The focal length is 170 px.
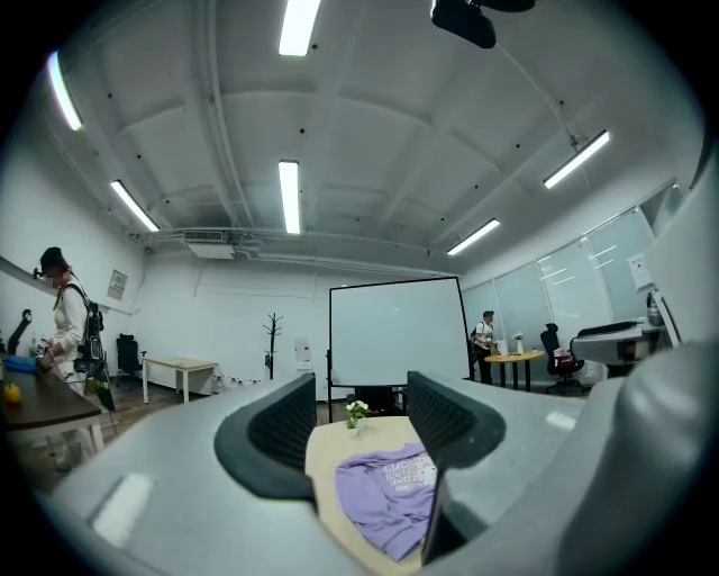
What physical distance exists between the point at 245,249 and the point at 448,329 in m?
3.448

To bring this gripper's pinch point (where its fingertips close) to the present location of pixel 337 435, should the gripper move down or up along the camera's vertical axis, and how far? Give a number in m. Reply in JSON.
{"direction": "down", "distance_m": 0.642}

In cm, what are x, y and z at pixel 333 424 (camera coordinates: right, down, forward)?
(-15.9, 73.6, 78.5)

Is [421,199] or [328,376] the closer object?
[328,376]

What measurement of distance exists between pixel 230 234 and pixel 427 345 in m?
3.736

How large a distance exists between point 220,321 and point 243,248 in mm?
1485

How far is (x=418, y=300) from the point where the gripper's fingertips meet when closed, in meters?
1.398

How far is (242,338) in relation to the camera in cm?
273.5

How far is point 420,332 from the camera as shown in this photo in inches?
53.09

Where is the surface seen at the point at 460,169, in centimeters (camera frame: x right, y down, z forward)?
(164.0, -203.6, 224.8)

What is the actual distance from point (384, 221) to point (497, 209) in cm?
250.1

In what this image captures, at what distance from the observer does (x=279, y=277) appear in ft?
11.013

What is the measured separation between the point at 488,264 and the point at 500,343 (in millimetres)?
2015

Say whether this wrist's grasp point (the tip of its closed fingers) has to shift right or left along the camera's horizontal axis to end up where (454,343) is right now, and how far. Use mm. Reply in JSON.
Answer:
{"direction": "right", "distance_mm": 758}

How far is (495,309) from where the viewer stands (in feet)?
10.445

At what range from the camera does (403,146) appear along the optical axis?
1.972 meters

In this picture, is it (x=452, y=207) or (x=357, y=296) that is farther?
(x=452, y=207)

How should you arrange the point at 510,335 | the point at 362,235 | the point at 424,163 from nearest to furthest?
1. the point at 424,163
2. the point at 510,335
3. the point at 362,235

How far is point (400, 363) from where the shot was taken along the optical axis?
4.290 ft

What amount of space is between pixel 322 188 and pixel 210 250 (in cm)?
244.7

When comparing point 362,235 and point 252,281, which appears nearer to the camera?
point 252,281

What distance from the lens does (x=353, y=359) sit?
1381 mm

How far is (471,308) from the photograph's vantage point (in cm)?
387.3

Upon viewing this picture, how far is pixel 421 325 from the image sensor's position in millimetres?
1362

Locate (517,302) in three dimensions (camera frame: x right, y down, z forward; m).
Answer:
(3.142, 0.226, 2.724)

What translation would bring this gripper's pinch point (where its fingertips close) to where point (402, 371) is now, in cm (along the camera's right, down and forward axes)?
(32.4, 60.6, 117.7)

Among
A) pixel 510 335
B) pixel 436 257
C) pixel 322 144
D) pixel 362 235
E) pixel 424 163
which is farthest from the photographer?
pixel 436 257
